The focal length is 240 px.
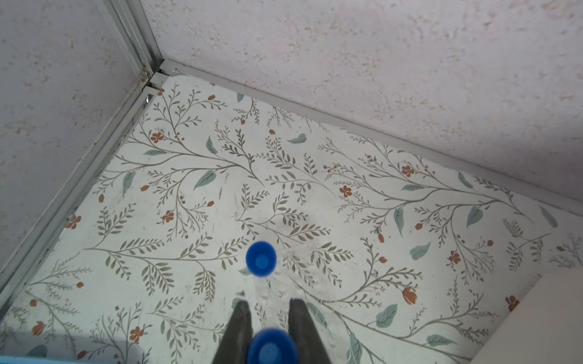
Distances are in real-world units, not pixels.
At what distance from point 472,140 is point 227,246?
0.355m

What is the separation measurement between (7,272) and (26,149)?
0.144m

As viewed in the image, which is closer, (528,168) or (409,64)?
(409,64)

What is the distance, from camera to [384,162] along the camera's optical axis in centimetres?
34.1

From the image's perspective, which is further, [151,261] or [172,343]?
[151,261]

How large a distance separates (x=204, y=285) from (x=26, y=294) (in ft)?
0.596

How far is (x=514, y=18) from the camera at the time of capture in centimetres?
22.6

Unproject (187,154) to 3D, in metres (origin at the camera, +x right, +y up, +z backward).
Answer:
(-0.139, 0.034, -0.310)

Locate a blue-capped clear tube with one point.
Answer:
(272, 359)

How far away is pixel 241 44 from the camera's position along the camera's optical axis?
32.5 centimetres

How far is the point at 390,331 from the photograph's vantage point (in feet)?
0.872

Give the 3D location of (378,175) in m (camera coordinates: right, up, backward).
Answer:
(0.114, 0.009, -0.332)

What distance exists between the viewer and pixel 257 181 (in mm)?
308

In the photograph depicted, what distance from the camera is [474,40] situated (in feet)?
0.814

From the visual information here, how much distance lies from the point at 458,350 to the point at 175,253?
31.7 centimetres

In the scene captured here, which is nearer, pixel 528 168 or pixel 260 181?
pixel 260 181

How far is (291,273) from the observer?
27.3 cm

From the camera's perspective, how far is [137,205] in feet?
0.912
